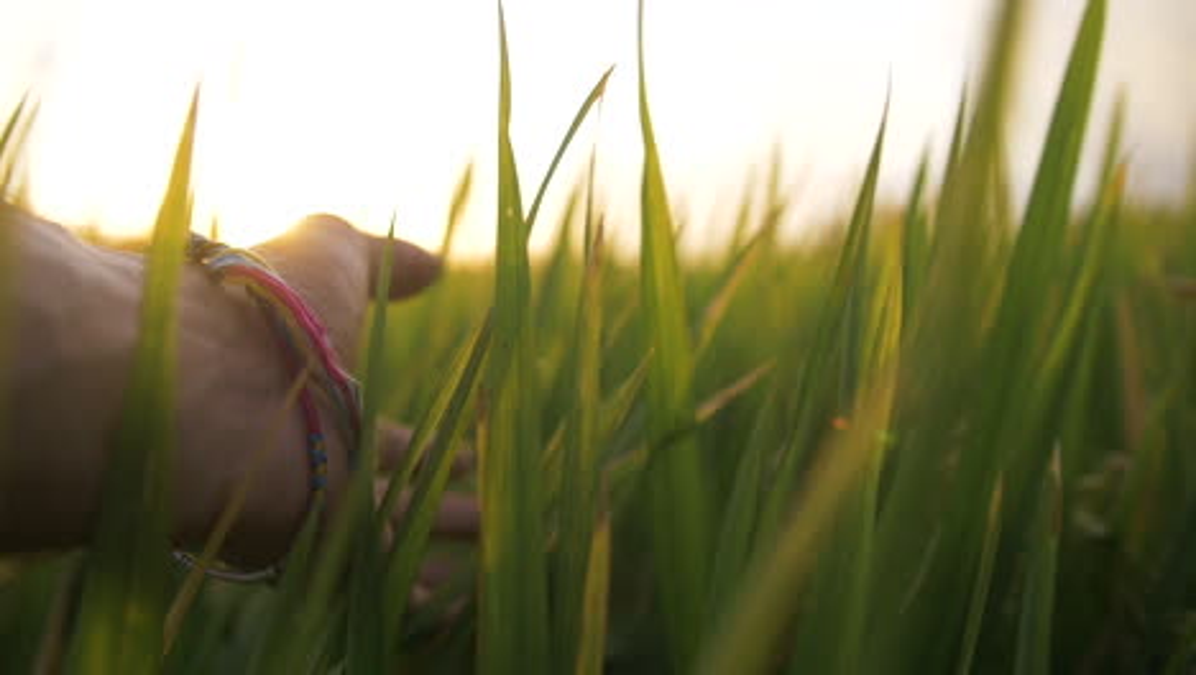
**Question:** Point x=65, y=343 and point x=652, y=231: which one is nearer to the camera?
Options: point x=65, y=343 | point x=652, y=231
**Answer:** point x=65, y=343

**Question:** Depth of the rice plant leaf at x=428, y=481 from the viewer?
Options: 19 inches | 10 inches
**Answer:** 10 inches

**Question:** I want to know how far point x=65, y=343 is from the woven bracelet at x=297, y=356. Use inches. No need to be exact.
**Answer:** 2 inches.

